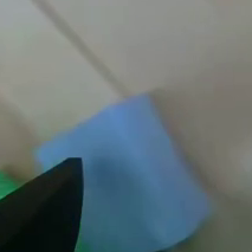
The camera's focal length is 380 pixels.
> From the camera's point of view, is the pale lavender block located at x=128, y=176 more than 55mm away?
Yep
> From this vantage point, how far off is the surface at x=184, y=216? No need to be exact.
123mm
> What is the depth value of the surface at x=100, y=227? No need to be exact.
134mm
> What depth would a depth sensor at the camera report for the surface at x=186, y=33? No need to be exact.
117mm
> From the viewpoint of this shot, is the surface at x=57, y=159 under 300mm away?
Yep
